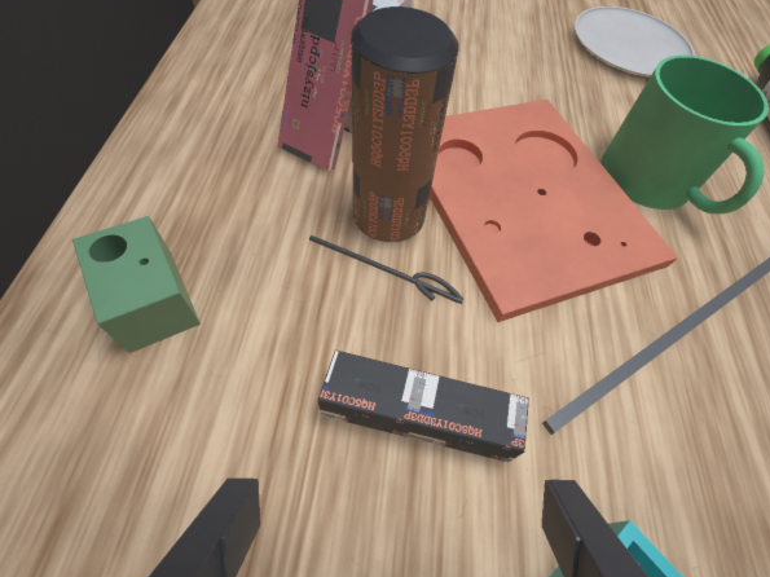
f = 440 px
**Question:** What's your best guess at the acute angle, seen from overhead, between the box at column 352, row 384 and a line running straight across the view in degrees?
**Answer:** Approximately 14 deg.

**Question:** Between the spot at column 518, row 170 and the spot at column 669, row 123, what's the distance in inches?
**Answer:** Approximately 4 inches.

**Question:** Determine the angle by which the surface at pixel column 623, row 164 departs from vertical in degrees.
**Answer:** Approximately 0 deg.

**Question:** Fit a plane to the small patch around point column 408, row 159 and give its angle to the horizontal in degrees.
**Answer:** Approximately 90 deg.

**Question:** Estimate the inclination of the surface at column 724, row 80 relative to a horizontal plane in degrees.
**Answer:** Approximately 90 deg.

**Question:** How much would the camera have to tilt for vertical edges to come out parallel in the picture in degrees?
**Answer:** Approximately 58 deg.

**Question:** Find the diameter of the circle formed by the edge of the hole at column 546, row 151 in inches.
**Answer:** Approximately 2 inches.

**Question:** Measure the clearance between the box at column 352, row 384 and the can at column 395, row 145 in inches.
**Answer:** Approximately 4 inches.

